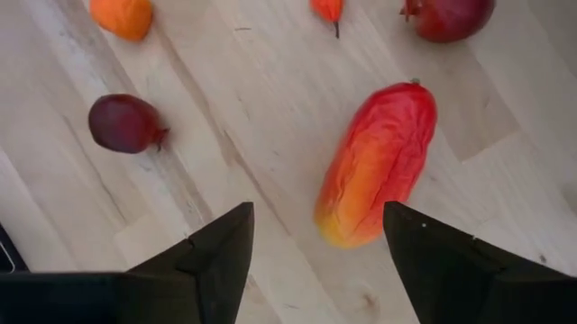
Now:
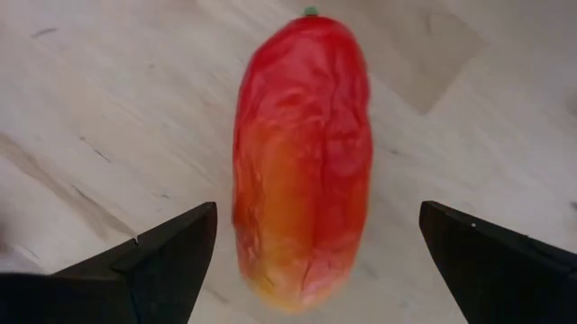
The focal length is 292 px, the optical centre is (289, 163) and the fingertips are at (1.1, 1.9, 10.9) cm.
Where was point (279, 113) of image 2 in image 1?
[380, 131]
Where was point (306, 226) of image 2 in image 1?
[371, 196]
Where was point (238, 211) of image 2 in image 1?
[333, 176]
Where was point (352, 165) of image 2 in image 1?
[408, 173]
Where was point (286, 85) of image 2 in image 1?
[390, 118]
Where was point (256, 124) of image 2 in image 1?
[365, 133]
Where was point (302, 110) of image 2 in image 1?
[394, 134]
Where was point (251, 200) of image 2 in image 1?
[346, 172]
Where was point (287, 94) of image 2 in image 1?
[389, 123]
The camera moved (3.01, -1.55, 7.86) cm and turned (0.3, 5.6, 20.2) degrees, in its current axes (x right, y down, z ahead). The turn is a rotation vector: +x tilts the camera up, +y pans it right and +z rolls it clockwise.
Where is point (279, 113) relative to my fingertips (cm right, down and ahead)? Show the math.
Match in image 1: (380, 131)
Lens distortion: small
With the camera's turn undone = (380, 131) rotated by (-0.3, -5.6, -20.2) degrees = (334, 109)
Shift in x = 334 - 279 = 55 px
Pixels from centre = 334 - 289 = 45 px
Depth = (focal length × move right - pixels from centre × move ahead) / shift = (292 × 3.01 - 45 × 7.86) / 55 = (878.92 - 353.7) / 55 = 525.22 / 55 = 9.5 cm
Right of the camera = (x - centre x) × depth / focal length = (279 - 289) × 9.5 / 292 = -0.3 cm
Down from the camera = (y - centre y) × depth / focal length = (113 - 163) × 9.5 / 292 = -1.6 cm
Offset = (right, down, depth) - fingertips = (-0.3, -1.6, 9.5) - (1.1, 1.9, 10.9) = (-1.4, -3.5, -1.4) cm
Between the fingers? no
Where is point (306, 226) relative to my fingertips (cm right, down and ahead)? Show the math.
Match in image 1: (371, 196)
Lens distortion: small
With the camera's turn undone = (371, 196) rotated by (-0.3, -5.6, -20.2) degrees = (348, 172)
Shift in y = 172 - 226 = -54 px
Pixels from centre = 172 - 163 = 9 px
Depth = (focal length × move down - pixels from centre × move ahead) / shift = (292 × (-1.55) - 9 × 7.86) / (-54) = (-452.6 - 70.74) / (-54) = -523.34 / (-54) = 9.7 cm
Right of the camera = (x - centre x) × depth / focal length = (306 - 289) × 9.7 / 292 = 0.6 cm
Down from the camera = (y - centre y) × depth / focal length = (226 - 163) × 9.7 / 292 = 2.1 cm
Offset = (right, down, depth) - fingertips = (0.6, 2.1, 9.7) - (1.1, 1.9, 10.9) = (-0.5, 0.2, -1.2) cm
Between the fingers? yes
